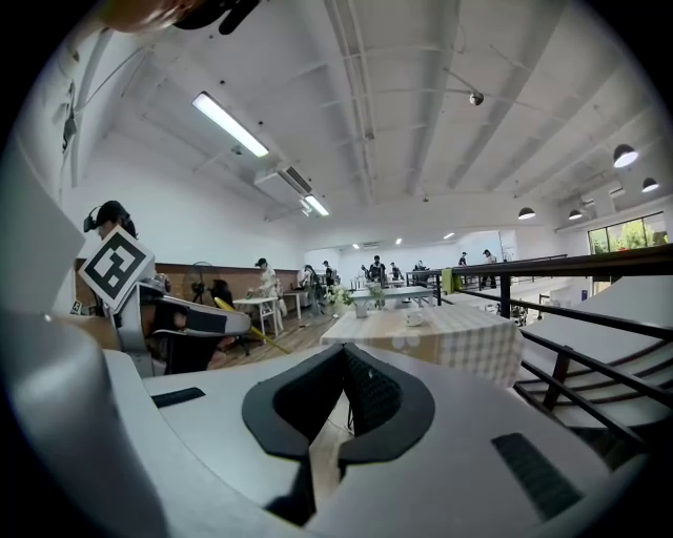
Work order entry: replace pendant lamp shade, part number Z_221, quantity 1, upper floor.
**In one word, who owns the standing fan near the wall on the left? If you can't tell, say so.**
Unknown

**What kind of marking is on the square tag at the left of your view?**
A black-and-white blocky marker pattern.

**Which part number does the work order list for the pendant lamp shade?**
The work order lists part number Z_221 for the pendant lamp shade.

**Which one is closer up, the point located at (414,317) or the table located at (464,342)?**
table

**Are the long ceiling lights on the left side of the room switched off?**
No, they're lit.

